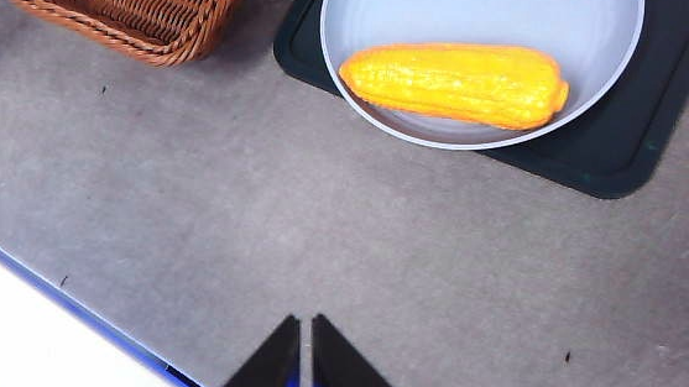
Query: Would it be wrong to say the orange-yellow corn is in the right half of the picture?
1: yes
2: no
Result: 2
Query: If this photo were flipped vertically, which side would the orange-yellow corn be on, right or left?
1: right
2: left
Result: 1
Query: If the goal is to get the flat black tray near (x=627, y=139) farther from the photo's vertical midline, should I tap its left or right side?
1: right
2: left
Result: 2
